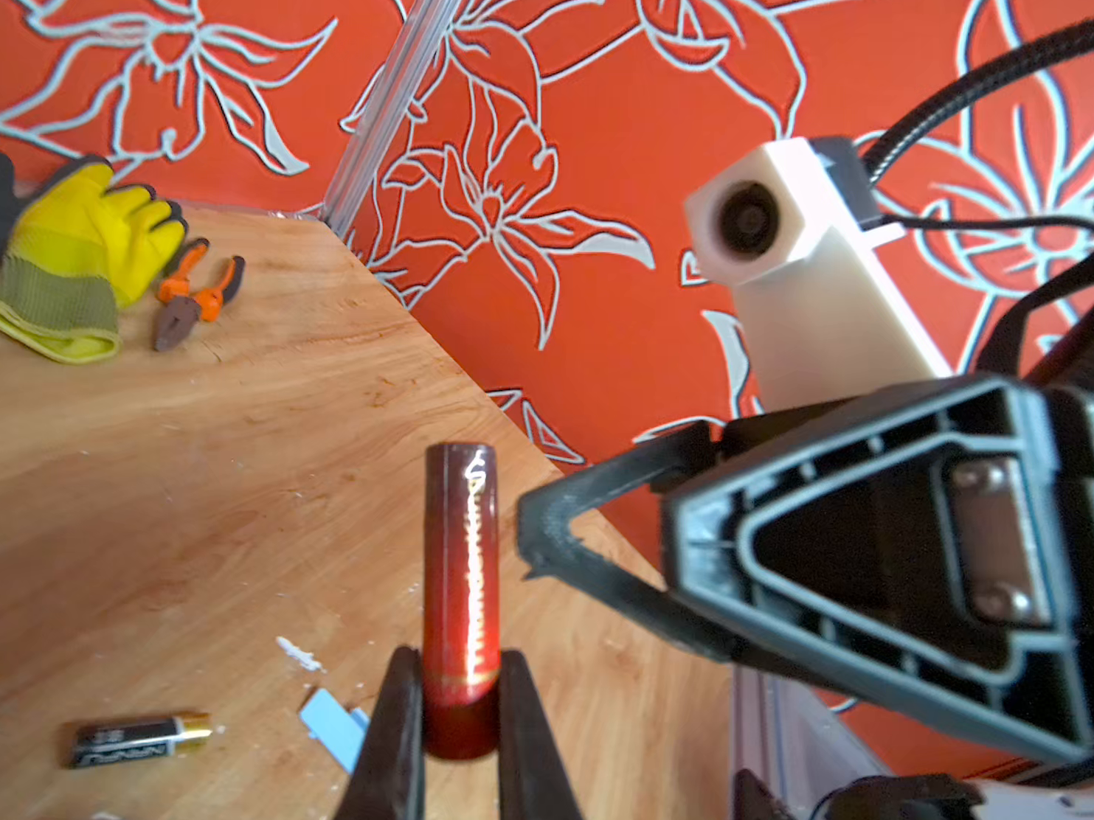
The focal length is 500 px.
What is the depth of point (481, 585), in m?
0.084
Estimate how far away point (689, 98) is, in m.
0.539
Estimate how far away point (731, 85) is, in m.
0.520
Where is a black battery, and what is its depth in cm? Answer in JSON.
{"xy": [137, 739], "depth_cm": 20.3}
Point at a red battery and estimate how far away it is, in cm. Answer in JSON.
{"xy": [459, 571], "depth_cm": 8.4}
